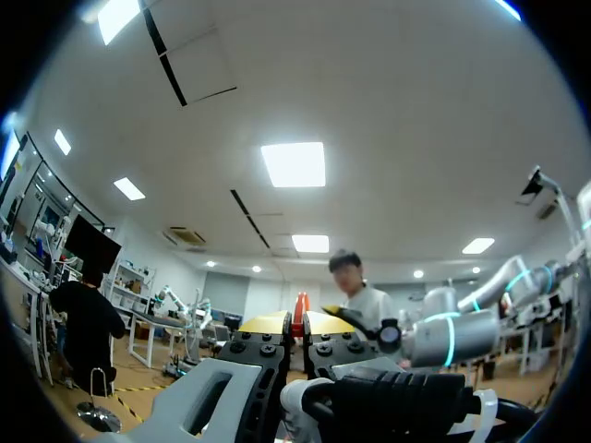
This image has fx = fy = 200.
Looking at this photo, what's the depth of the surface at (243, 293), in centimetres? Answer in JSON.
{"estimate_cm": 551.2}
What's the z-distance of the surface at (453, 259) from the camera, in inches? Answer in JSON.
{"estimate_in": 147.2}
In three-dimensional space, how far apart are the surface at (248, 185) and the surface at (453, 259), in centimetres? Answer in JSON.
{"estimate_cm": 487.6}
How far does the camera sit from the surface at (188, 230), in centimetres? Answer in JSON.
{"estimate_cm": 359.4}
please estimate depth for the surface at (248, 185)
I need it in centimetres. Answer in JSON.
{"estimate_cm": 231.9}
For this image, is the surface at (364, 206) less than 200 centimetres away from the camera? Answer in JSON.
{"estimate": false}
